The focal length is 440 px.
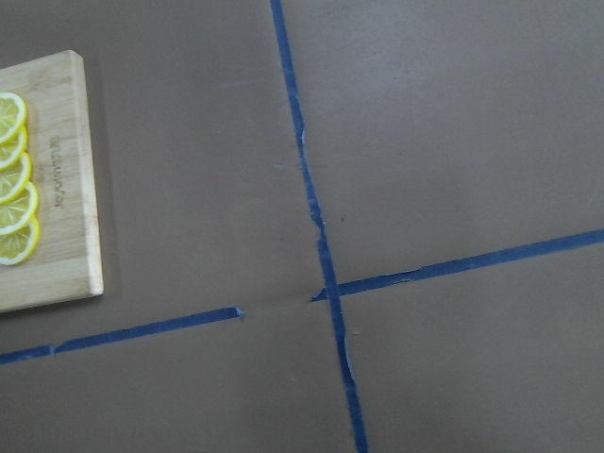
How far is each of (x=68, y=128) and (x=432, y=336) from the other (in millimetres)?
380

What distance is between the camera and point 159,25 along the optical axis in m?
0.427

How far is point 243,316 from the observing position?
1.249ft

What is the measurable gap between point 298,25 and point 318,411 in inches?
13.38

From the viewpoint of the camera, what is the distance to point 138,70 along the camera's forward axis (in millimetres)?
426

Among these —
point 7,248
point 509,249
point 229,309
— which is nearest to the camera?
point 509,249

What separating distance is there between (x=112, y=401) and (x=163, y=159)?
0.743ft

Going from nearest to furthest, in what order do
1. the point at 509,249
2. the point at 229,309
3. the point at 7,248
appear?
the point at 509,249, the point at 229,309, the point at 7,248

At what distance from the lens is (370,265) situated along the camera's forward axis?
14.39 inches

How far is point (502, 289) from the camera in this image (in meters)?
0.345

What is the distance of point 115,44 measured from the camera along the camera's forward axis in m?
0.434

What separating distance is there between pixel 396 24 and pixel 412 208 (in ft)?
0.537

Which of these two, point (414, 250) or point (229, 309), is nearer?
point (414, 250)

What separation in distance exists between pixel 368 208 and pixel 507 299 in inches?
5.15

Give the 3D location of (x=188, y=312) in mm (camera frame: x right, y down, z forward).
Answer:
(-103, 79, 390)

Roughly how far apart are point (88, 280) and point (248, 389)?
174mm

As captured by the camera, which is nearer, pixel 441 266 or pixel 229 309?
pixel 441 266

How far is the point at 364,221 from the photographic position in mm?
370

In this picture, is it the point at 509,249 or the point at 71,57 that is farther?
the point at 71,57

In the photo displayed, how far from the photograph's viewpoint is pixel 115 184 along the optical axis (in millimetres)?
417

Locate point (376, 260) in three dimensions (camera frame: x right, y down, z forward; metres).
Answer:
(0.061, 0.029, 0.365)

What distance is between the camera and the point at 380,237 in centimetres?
36.6

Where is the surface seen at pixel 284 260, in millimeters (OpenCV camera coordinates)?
(-16, 30, 379)
